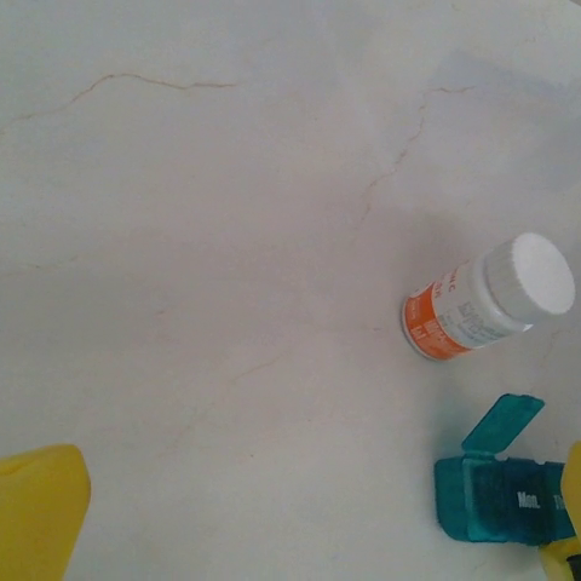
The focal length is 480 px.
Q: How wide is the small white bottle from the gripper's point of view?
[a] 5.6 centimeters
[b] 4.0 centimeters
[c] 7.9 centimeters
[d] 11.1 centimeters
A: b
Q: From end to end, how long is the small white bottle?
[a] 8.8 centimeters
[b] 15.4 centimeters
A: a
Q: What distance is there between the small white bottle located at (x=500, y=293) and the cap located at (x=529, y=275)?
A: 1.5 centimeters
